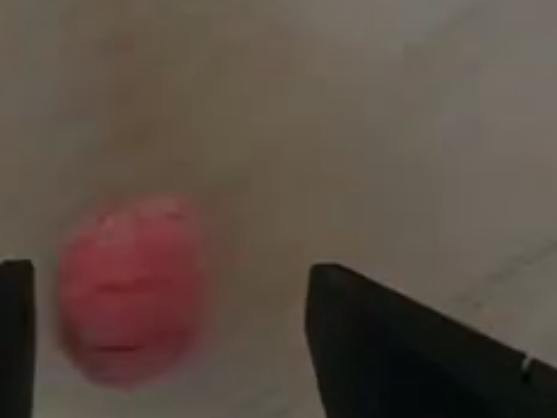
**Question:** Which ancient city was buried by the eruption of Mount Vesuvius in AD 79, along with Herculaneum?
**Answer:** Pompeii was buried by the eruption of Mount Vesuvius in AD 79.

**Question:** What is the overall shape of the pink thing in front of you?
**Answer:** A rounded oval

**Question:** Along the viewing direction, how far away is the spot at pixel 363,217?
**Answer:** around 12.3 cm

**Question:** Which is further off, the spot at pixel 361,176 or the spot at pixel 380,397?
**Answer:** the spot at pixel 361,176

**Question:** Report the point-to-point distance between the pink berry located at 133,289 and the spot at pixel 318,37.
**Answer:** around 4.6 cm

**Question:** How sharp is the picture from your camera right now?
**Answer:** Quite blurry

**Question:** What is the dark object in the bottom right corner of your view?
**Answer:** One of your gripper's fingers

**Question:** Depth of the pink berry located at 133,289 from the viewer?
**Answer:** around 10.9 cm

